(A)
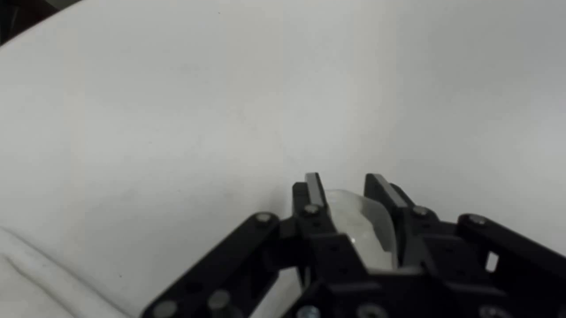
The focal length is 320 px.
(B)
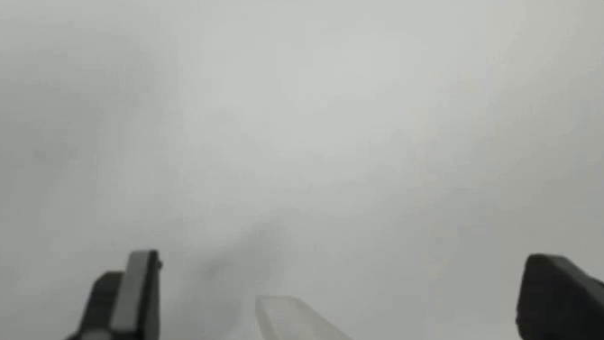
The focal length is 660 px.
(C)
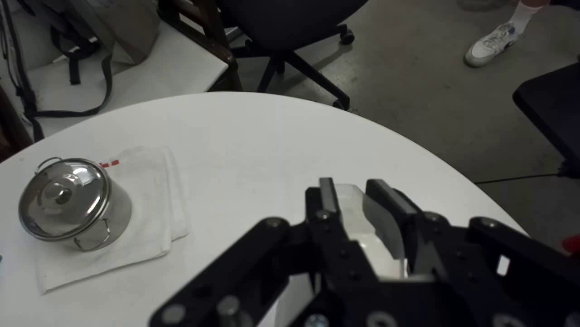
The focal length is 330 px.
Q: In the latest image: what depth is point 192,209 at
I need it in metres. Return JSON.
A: {"answer_m": 0.455}
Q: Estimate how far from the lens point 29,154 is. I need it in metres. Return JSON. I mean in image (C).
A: {"answer_m": 0.476}
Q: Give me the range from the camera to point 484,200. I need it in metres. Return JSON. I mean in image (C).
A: {"answer_m": 0.444}
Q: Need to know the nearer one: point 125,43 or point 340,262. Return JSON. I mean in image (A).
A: {"answer": "point 340,262"}
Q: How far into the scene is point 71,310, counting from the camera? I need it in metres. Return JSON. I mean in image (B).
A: {"answer_m": 0.250}
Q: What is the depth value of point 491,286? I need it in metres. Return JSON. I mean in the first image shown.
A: {"answer_m": 0.082}
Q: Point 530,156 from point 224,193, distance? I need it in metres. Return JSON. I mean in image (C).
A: {"answer_m": 1.395}
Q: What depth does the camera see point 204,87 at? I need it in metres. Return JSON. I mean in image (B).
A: {"answer_m": 0.272}
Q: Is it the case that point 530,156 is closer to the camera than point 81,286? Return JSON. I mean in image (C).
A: {"answer": false}
